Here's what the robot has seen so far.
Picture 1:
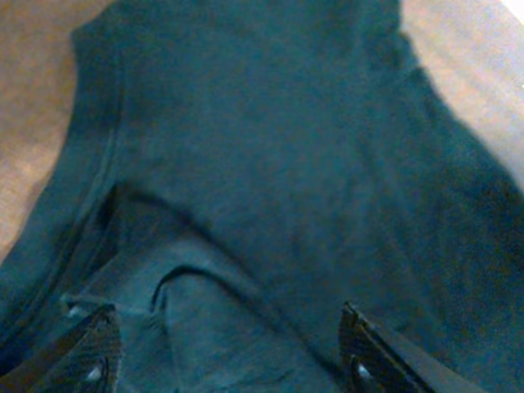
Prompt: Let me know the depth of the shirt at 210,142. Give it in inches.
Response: 7.5 inches.

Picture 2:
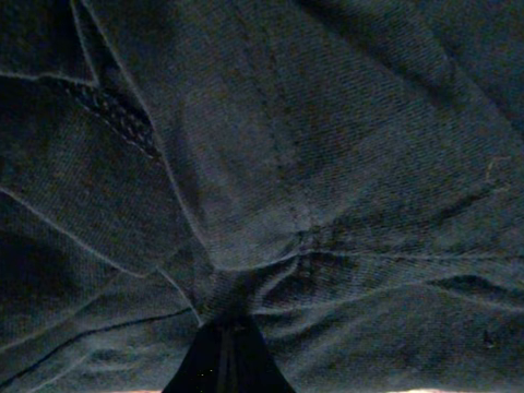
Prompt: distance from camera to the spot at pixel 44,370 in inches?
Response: 3.2 inches.

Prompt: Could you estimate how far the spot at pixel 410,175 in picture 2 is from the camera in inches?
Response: 2.6 inches.

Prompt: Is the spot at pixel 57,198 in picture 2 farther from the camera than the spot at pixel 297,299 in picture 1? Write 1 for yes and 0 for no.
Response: 0

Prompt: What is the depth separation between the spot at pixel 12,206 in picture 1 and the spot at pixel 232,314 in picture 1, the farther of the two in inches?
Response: 1.5 inches.

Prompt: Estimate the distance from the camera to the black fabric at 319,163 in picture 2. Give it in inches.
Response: 2.6 inches.

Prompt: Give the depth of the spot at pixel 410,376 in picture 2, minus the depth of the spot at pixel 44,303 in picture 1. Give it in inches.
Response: -1.7 inches.

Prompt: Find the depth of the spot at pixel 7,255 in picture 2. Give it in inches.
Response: 2.4 inches.

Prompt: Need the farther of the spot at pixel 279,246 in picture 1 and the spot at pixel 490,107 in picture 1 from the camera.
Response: The spot at pixel 490,107 in picture 1.

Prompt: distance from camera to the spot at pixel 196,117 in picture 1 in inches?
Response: 7.4 inches.

